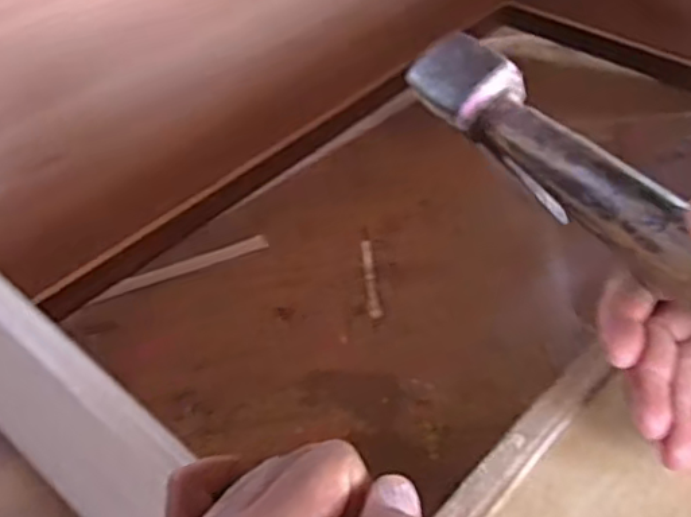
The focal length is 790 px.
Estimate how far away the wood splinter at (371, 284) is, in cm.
113.8
